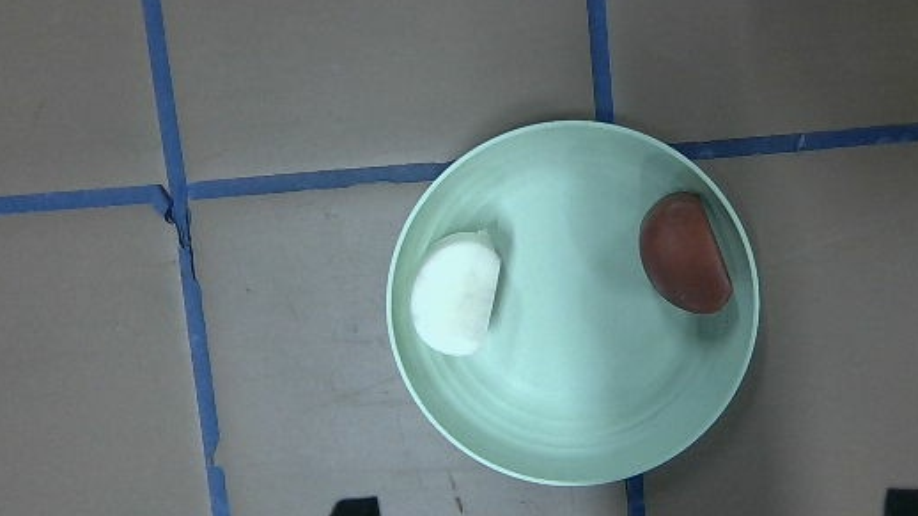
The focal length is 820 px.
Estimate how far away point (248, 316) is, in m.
0.466
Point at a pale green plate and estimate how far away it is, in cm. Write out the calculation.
Position in the image: (591, 380)
Edges: (387, 304), (757, 304)
Span in pixels = 757 − 387 = 370 px
True span ≈ 19.9 cm
Depth = focal length × true span ÷ span in pixels = 820 × 19.9 ÷ 370 = 44.1 cm
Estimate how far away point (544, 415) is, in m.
0.469
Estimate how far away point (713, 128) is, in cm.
45.7
